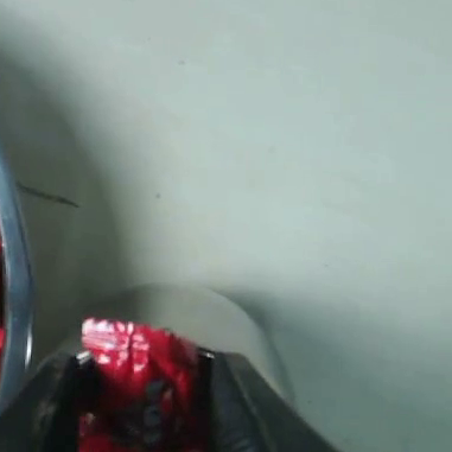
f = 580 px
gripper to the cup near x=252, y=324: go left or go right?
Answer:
Going by the photo, right.
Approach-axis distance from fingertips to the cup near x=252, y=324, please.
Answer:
About 7.6 cm along the axis.
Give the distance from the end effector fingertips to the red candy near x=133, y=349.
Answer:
It measures 1.3 cm.
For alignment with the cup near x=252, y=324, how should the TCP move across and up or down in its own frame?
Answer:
Shift 3.7 cm to the right and 2.6 cm down.
